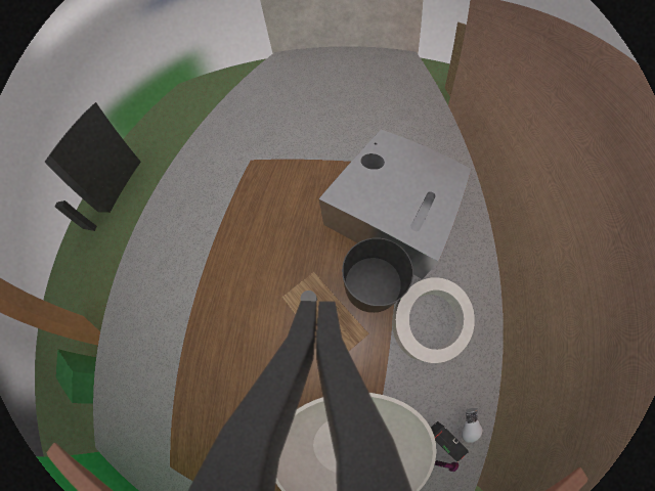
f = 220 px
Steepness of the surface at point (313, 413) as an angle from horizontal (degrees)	58
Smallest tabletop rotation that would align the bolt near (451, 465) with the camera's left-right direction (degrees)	30
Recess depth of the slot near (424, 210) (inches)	0.6
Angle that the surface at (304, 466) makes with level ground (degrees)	54
